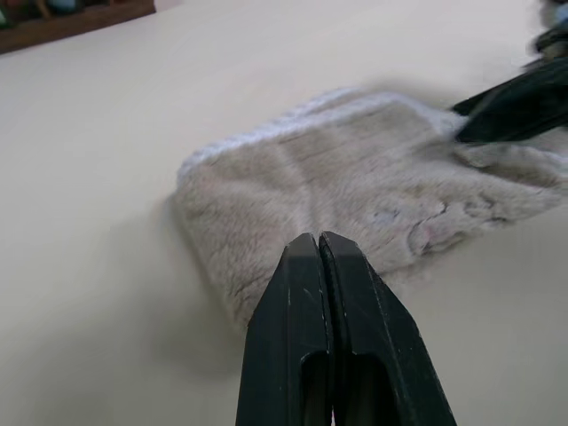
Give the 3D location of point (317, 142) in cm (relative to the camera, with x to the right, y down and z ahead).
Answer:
(1.8, -3.8, 18.6)

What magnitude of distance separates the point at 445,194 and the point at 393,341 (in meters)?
0.099

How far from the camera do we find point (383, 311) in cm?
6.5

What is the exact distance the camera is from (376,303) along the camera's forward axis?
0.219 feet

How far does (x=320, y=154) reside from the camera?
0.177 m

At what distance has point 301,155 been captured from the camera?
176 mm

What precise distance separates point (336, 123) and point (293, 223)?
0.090 m

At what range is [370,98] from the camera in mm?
193

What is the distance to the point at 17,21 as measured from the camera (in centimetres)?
41.2

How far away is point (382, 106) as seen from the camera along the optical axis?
0.208 metres

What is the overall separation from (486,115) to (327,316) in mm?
127

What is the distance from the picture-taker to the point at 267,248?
0.412 ft

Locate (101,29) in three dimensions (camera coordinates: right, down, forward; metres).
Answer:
(-0.237, -0.241, 0.448)

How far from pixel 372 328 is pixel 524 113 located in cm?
13.6

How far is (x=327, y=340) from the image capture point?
0.061m

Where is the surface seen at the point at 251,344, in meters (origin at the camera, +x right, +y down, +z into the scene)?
(-0.006, 0.023, 0.061)

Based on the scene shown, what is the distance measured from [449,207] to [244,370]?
11.2 centimetres
